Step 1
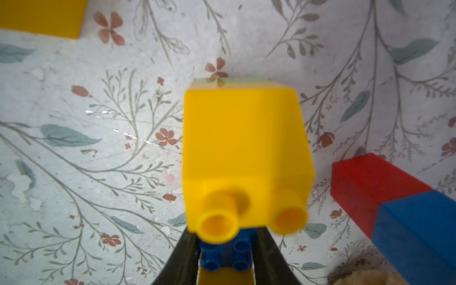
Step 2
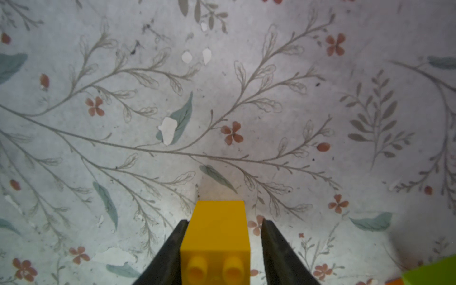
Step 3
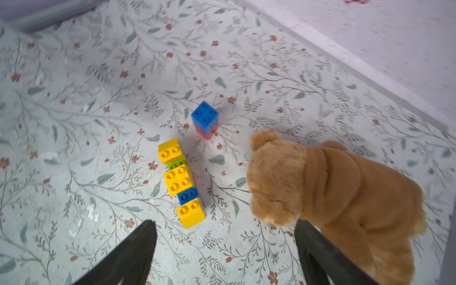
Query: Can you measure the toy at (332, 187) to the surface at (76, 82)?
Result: 499 millimetres
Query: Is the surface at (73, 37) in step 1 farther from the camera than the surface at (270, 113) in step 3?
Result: no
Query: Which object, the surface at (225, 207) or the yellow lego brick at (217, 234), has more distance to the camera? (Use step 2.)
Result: the surface at (225, 207)
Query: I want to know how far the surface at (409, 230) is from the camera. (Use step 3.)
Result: 201 millimetres
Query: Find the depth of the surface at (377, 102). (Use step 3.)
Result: 382 millimetres
